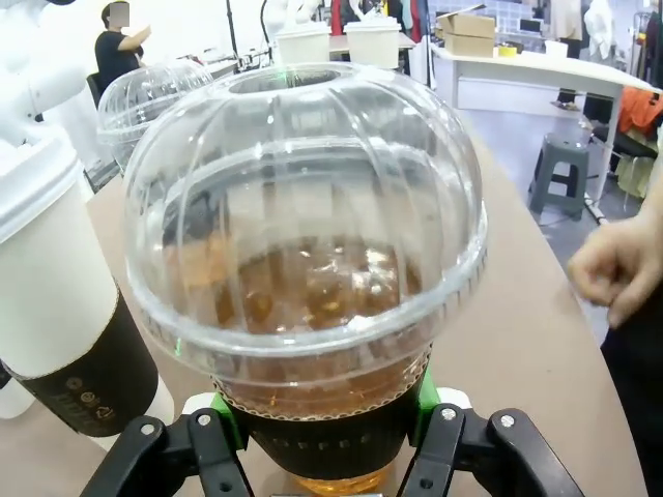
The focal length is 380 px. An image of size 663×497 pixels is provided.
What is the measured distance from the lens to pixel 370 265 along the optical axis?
0.076 metres

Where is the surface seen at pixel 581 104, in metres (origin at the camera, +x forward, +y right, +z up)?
(3.729, 3.155, 1.947)

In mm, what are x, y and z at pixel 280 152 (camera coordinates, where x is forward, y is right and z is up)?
(76, -11, 22)

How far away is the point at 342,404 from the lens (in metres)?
0.088

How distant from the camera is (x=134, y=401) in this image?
0.531ft

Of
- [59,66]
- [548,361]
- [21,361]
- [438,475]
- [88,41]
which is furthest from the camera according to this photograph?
[88,41]

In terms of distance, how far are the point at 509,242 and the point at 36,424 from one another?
16.30 inches

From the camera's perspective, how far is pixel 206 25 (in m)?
2.078

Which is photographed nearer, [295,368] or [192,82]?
[295,368]

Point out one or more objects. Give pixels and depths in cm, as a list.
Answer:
- white paper cup [62,311]: 11.8 cm

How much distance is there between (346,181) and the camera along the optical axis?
0.076 meters

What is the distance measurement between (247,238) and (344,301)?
0.024 m

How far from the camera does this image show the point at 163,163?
81mm

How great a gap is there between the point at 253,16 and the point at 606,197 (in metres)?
2.707

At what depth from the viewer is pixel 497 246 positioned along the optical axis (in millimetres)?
309

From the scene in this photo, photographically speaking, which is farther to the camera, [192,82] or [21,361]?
[192,82]

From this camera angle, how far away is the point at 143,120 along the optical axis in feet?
0.657
